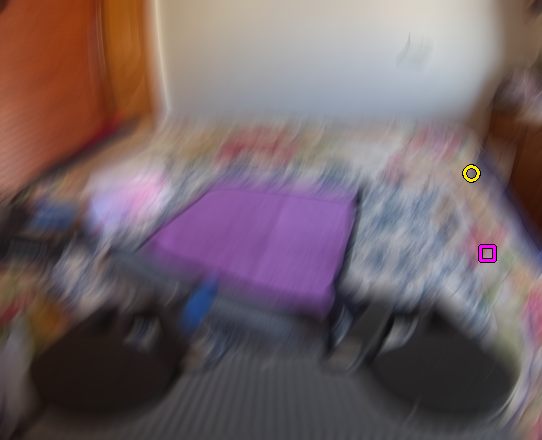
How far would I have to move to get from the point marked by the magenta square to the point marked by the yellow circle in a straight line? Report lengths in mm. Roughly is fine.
384

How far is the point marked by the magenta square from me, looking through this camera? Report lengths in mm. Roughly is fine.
314

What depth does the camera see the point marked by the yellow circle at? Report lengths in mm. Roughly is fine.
562

